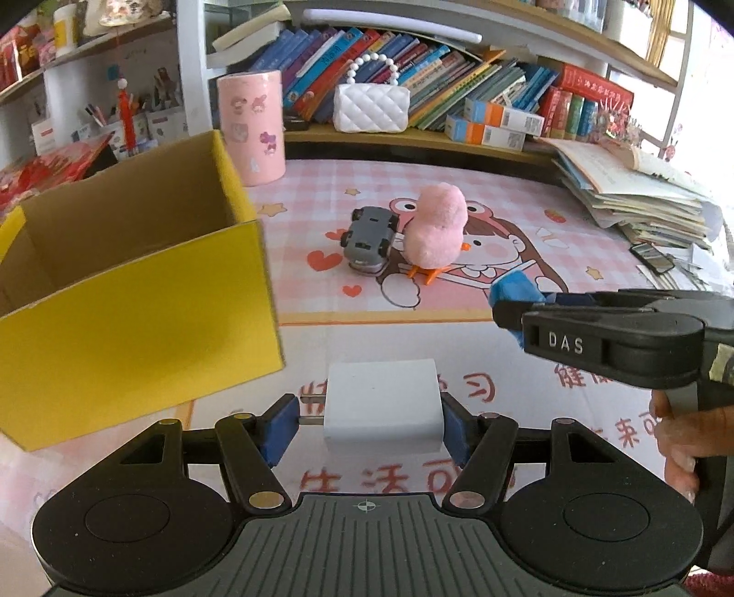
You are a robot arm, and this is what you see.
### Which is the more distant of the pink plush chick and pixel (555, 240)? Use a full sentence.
In this photo, of the pink plush chick and pixel (555, 240), the more distant one is pixel (555, 240).

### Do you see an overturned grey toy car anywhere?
yes

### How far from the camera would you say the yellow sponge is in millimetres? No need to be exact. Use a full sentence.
The camera can't see the yellow sponge from here.

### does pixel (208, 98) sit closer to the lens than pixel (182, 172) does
no

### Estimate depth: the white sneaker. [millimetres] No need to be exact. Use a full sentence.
This photo doesn't show any white sneaker.

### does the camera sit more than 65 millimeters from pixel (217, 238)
yes

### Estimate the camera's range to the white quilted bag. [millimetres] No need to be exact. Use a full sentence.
The white quilted bag appears at a camera distance of 484 millimeters.

